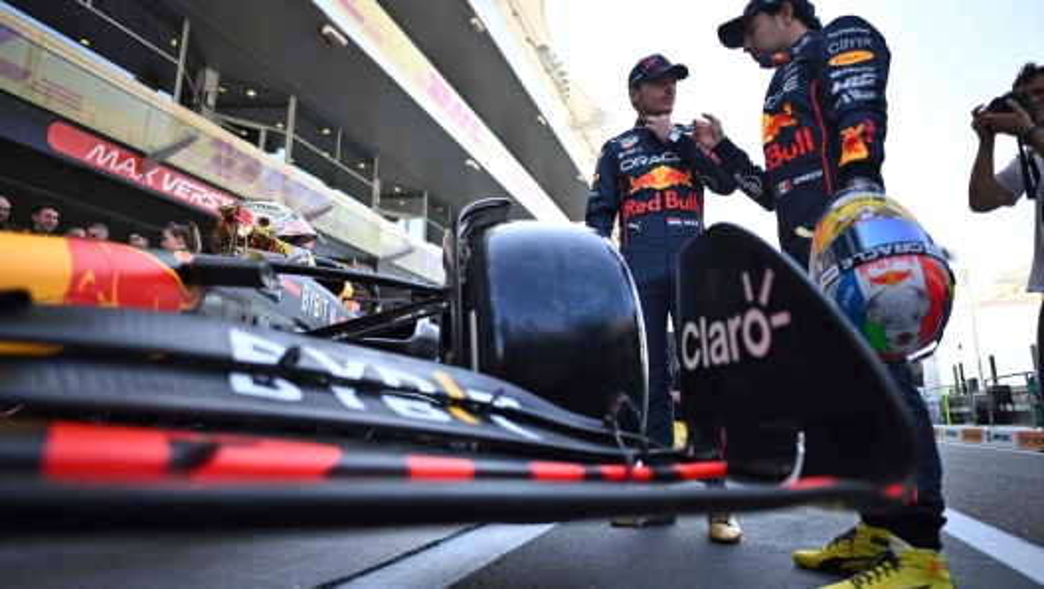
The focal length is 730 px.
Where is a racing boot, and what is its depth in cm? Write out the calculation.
Pixel: (847, 550)
Edges: (795, 562), (890, 536)
Size in pixels = √((890 − 795)² + (562 − 536)²) = 98 px
True size ≈ 25.7 cm
Depth = focal length × true size ÷ size in pixels = 730 × 25.7 ÷ 98 = 191.4 cm
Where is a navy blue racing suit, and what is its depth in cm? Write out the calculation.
Pixel: (817, 167)
Edges: (801, 40), (920, 546)
Size in pixels = √((920 − 801)² + (546 − 40)²) = 520 px
True size ≈ 147.9 cm
Depth = focal length × true size ÷ size in pixels = 730 × 147.9 ÷ 520 = 207.6 cm
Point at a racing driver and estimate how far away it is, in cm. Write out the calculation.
Pixel: (655, 230)
Edges: (647, 60), (671, 522)
Size in pixels = √((671 − 647)² + (522 − 60)²) = 463 px
True size ≈ 182.4 cm
Depth = focal length × true size ÷ size in pixels = 730 × 182.4 ÷ 463 = 287.6 cm
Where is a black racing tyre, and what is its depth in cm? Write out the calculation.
Pixel: (556, 317)
Edges: (479, 232), (643, 420)
Size in pixels = √((643 − 479)² + (420 − 232)²) = 249 px
True size ≈ 51.1 cm
Depth = focal length × true size ÷ size in pixels = 730 × 51.1 ÷ 249 = 149.8 cm
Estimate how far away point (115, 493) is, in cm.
72.7
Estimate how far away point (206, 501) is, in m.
0.739
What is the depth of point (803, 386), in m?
1.166
